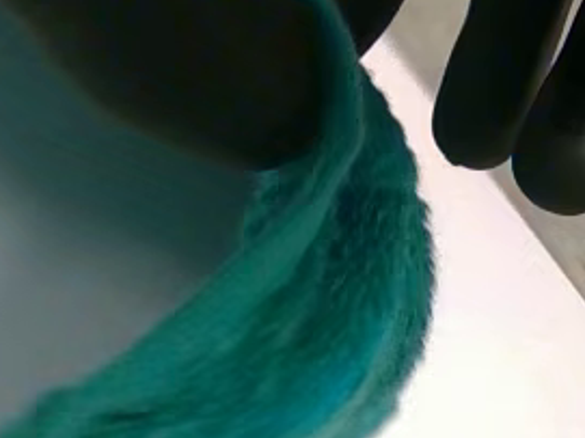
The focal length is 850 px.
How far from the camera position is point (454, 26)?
69.9 cm

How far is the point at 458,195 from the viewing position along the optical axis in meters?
0.66

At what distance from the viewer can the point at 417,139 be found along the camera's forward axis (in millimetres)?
655

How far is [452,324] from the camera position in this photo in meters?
0.56

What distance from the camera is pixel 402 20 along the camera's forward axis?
71.7cm

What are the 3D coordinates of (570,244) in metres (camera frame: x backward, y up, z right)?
(-0.713, -0.022, 0.241)

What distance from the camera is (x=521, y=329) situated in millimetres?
617

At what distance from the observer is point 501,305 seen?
0.62 m

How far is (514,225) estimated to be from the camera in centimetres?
69.1

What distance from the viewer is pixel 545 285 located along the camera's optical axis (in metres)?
0.68
